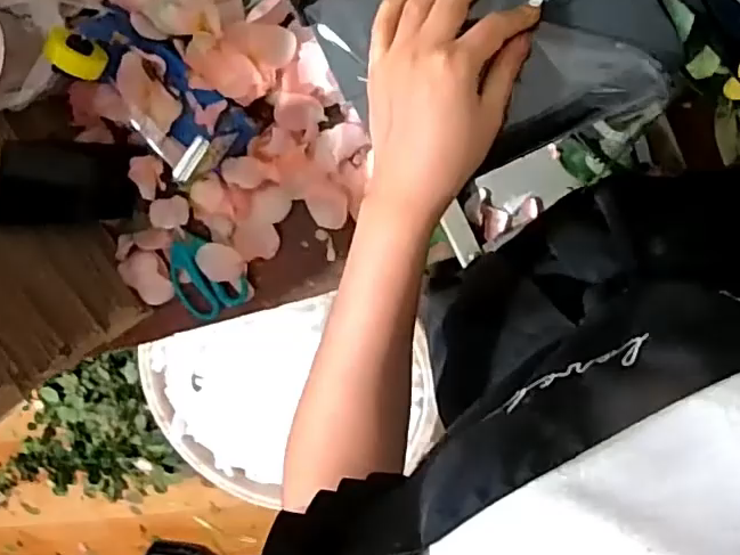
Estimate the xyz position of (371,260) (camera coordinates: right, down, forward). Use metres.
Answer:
(0.001, -0.010, 0.422)

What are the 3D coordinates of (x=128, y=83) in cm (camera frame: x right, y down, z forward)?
(-22.5, -17.3, 60.3)

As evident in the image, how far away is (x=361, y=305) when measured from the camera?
426mm

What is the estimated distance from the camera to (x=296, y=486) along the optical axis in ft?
1.477

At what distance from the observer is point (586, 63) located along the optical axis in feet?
1.356

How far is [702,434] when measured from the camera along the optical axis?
21.9 centimetres

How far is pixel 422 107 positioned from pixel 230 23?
284 mm

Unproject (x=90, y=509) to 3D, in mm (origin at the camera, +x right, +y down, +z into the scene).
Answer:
(-865, 730, 1968)

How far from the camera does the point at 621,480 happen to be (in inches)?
8.95

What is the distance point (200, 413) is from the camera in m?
1.296

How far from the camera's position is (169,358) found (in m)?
1.307

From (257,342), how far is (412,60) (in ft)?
2.943

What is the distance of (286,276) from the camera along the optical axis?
0.682 m

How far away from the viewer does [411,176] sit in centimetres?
40.5
